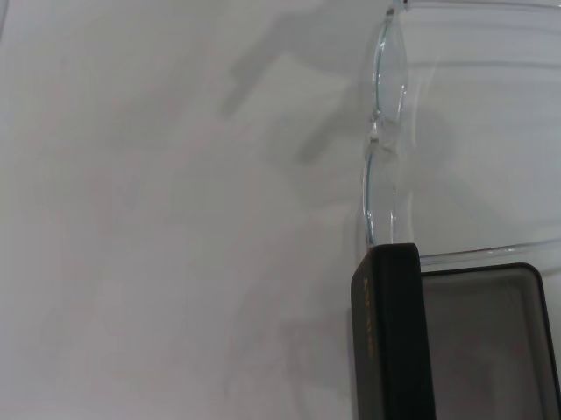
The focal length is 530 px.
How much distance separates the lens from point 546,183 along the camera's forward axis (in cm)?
38.0

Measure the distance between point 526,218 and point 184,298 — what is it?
24.8 cm

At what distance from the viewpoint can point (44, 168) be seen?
1.420 ft

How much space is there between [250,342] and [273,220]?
0.090 m

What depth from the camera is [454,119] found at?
401 mm

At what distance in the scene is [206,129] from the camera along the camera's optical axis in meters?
0.427

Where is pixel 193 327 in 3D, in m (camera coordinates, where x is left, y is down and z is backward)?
(0.058, 0.082, -0.381)

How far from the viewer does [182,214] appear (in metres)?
0.408

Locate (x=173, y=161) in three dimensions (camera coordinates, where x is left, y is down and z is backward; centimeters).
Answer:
(8.1, -4.1, -42.4)

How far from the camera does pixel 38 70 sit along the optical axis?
46.9 centimetres

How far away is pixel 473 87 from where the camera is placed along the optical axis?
0.406m

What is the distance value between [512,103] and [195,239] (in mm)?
255

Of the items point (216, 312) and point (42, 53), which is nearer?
point (216, 312)

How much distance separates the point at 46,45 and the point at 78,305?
9.31 inches

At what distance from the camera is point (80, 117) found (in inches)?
17.69
